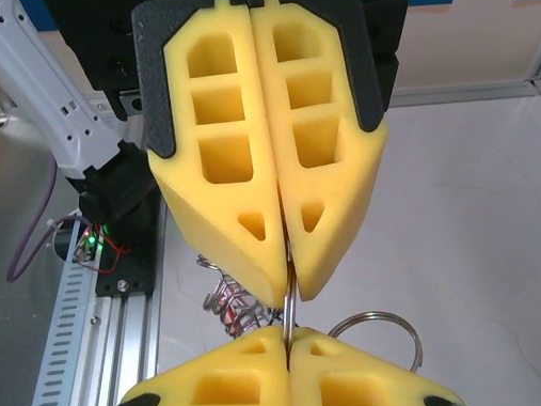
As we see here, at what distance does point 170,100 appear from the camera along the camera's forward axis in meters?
0.09

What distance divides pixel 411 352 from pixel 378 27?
1.396 feet

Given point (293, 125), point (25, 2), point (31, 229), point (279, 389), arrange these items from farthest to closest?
point (25, 2), point (31, 229), point (293, 125), point (279, 389)

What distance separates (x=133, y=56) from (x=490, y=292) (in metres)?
0.52

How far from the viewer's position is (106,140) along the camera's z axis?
0.45 metres

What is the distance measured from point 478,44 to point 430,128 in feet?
0.75

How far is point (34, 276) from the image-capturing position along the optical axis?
546 millimetres

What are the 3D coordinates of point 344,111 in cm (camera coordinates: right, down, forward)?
(1.5, -1.9, 8.7)

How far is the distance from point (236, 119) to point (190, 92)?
0.01m

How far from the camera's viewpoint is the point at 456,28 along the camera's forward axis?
2.420 ft

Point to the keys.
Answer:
(235, 306)

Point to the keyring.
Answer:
(289, 300)

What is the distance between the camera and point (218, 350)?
3.11 inches

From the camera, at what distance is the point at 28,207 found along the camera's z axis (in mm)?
611

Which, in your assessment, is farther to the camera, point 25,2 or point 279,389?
point 25,2

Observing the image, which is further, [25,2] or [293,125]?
[25,2]

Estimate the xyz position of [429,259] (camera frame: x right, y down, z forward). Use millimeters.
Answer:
(208, 73, 542)

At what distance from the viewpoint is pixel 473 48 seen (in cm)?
77.5

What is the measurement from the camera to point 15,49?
37.1 centimetres
